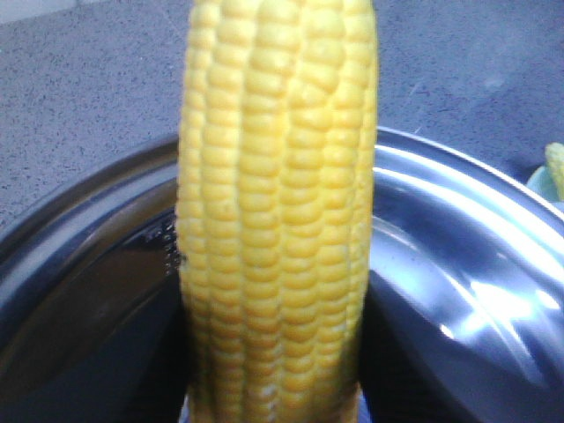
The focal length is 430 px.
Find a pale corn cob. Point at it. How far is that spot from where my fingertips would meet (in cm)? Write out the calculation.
Where the fingertips would meet: at (272, 301), depth ≈ 12.0 cm
Pale corn cob: at (278, 123), depth ≈ 8.3 cm
Forward = object depth − fingertip depth = 8.3 − 12.0 = -3.7 cm
Right of the fingertips ≈ 0.1 cm
Down from the fingertips ≈ -4.3 cm
Total distance = √(forward² + right² + down²) = √((-3.7)² + 0.1² + (-4.3)²) = 5.7 cm
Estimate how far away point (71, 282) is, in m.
0.14
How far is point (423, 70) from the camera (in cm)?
40.1
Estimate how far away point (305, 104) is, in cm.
8.3
